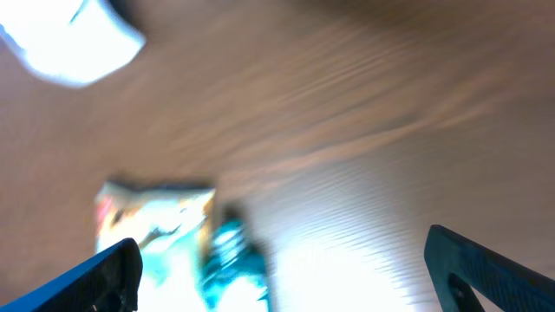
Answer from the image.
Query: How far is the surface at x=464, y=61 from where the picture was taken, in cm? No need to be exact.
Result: 26 cm
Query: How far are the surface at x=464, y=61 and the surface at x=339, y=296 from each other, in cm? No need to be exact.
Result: 27 cm
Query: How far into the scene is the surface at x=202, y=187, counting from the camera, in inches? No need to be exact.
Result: 13 in
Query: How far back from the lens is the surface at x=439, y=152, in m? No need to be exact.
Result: 0.28 m
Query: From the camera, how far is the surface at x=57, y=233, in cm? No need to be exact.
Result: 37 cm
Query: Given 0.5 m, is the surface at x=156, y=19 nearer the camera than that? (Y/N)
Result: Y
